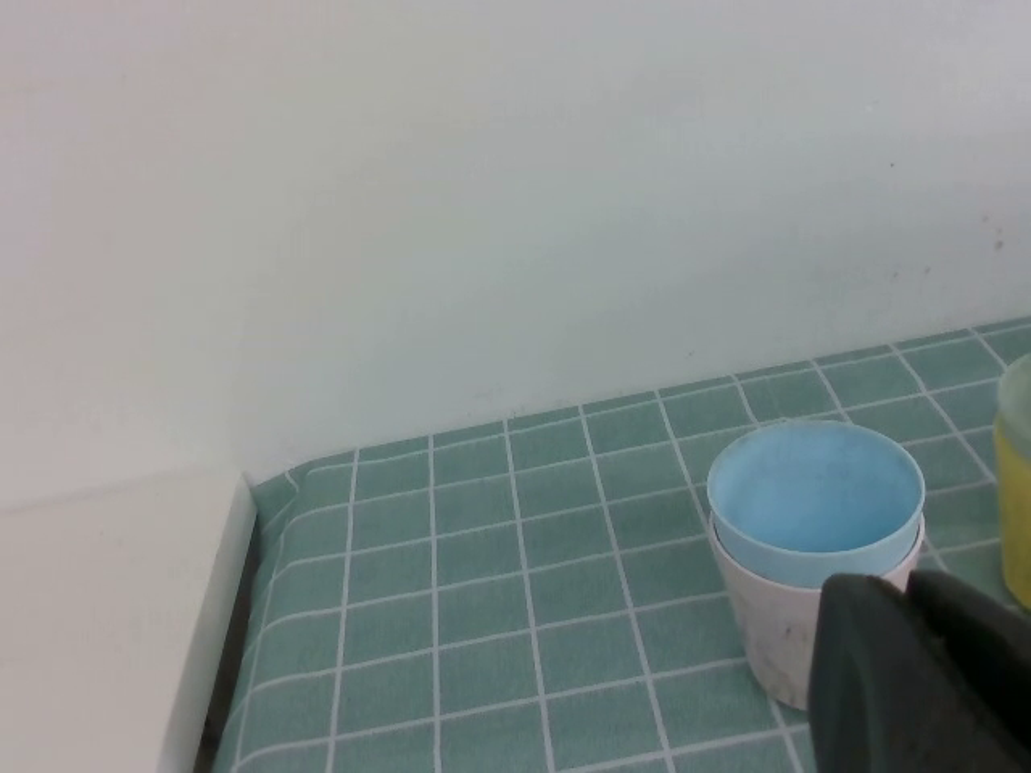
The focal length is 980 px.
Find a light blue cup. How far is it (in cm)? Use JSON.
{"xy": [814, 500], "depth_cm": 41.8}
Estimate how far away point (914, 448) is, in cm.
55.9
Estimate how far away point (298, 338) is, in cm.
62.5
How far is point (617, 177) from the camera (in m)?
0.583
